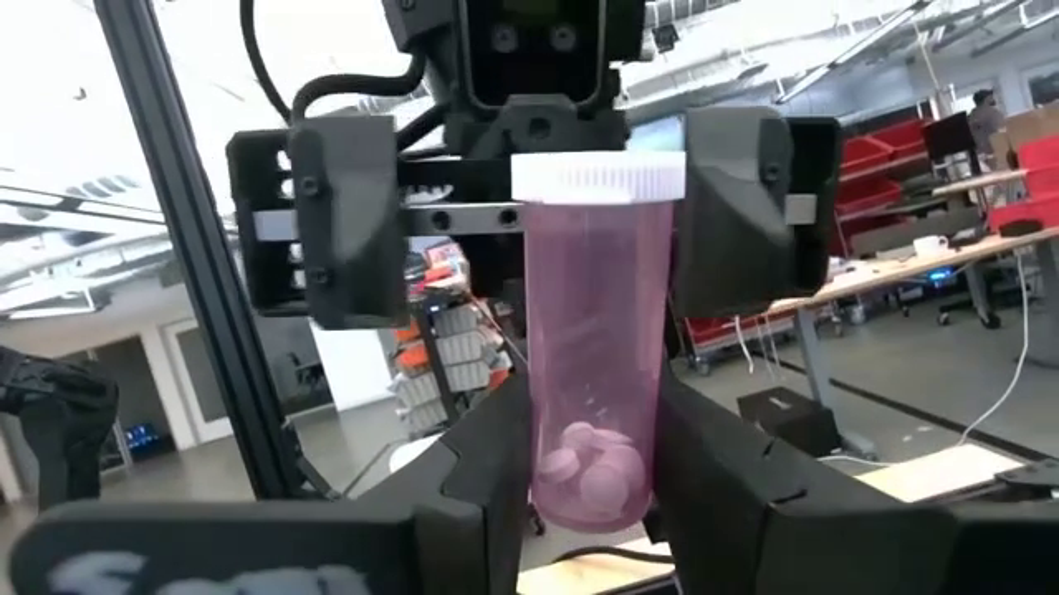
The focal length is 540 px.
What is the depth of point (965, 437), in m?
2.257
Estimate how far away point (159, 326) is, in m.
4.715
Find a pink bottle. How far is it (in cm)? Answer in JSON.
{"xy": [598, 197], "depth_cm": 8.0}
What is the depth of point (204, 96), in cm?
352.3
